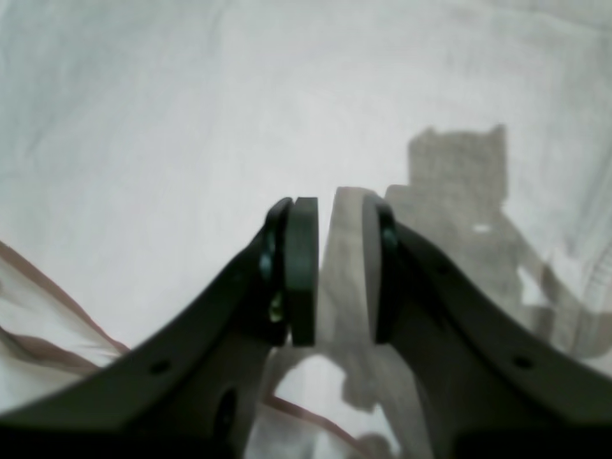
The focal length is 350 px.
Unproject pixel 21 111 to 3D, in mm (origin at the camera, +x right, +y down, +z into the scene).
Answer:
(-157, -66, 207)

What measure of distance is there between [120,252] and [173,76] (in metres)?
0.10

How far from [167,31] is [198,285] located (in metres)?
0.14

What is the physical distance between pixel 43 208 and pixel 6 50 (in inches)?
3.71

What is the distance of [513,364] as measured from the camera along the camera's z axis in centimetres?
5.3

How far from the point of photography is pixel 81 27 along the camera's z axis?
0.20 metres

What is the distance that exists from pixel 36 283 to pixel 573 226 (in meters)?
0.27

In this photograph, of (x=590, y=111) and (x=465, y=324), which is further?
(x=590, y=111)

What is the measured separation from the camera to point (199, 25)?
0.19 metres

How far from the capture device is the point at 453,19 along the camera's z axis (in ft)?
0.55

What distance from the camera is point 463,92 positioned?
0.16 metres

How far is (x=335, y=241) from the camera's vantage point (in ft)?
0.57

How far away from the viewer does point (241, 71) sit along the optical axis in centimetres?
18.5

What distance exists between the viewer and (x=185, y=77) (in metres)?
0.19

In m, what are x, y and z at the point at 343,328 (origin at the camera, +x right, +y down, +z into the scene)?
(0.019, 0.049, 0.172)

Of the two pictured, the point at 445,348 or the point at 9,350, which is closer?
the point at 445,348

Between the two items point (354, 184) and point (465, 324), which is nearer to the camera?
point (465, 324)

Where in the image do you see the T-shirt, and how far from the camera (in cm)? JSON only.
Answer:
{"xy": [183, 115], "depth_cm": 19.0}
